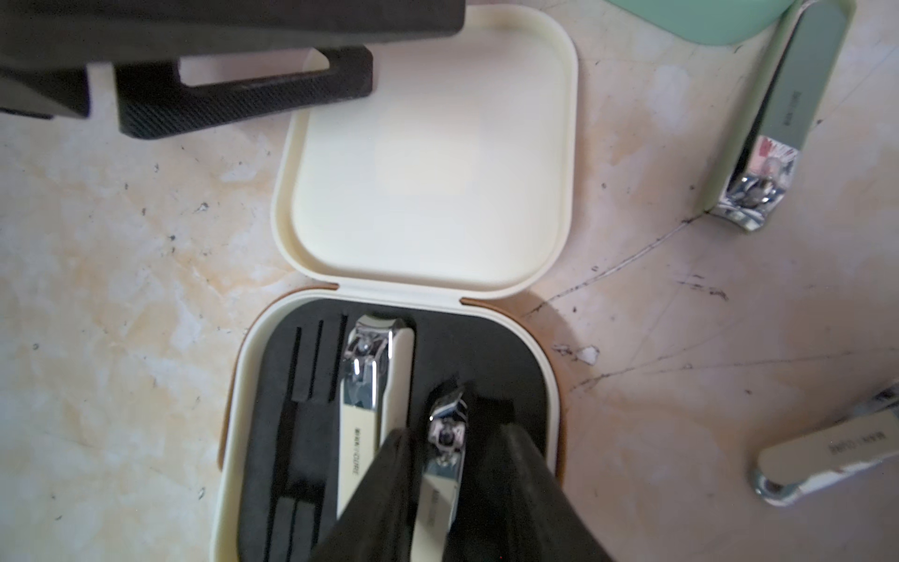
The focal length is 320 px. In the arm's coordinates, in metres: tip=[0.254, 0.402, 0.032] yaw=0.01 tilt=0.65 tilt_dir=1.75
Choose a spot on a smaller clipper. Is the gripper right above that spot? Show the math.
Smaller clipper: at (446, 438)
Spot straight below the gripper: (451, 454)
Gap right in the image: about -0.001 m
Gap up in the image: about 0.004 m
Image right, in the arm's axes = (cos(yaw), sin(yaw)) = (cos(0.01), sin(0.01)) = (1.000, 0.010)
Image up, in the arm's axes = (-sin(yaw), cos(yaw)) = (-0.010, 1.000)
Move = gap right * image right + gap up * image up = -0.001 * (1.000, 0.010) + 0.004 * (-0.010, 1.000) = (-0.001, 0.004) m
New position = tip + move = (0.254, 0.402) + (-0.001, 0.004) = (0.253, 0.406) m
Distance to move = sqrt((-0.001)^2 + 0.004^2) = 0.004 m
Lined up (within 0.02 m)? 0.004 < 0.02, so yes
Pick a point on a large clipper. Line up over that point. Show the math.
Large clipper: at (373, 384)
Spot straight below the gripper: (451, 454)
Gap right in the image: about -0.024 m
Gap up in the image: about 0.019 m
Image right, in the arm's axes = (cos(yaw), sin(yaw)) = (cos(0.01), sin(0.01)) = (1.000, 0.010)
Image up, in the arm's axes = (-sin(yaw), cos(yaw)) = (-0.010, 1.000)
Move = gap right * image right + gap up * image up = -0.024 * (1.000, 0.010) + 0.019 * (-0.010, 1.000) = (-0.024, 0.019) m
New position = tip + move = (0.254, 0.402) + (-0.024, 0.019) = (0.230, 0.421) m
Distance to move = sqrt((-0.024)^2 + 0.019^2) = 0.031 m
Lined up before moving (within 0.02 m)? 0.031 >= 0.02, so no
